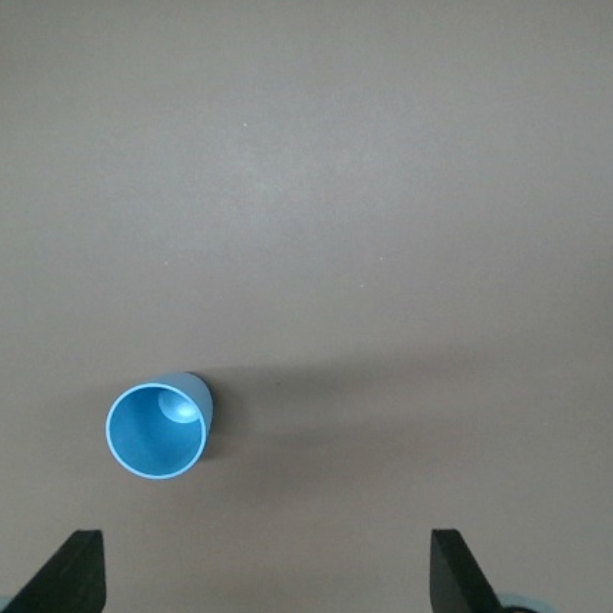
Tell me the sideways distance I'd have to cover to line up with the blue cup at column 159, row 422. left: 12.8 cm
Given the gripper's current pointing direction, how far ahead of the fingertips is the blue cup at column 159, row 422? 35.6 cm
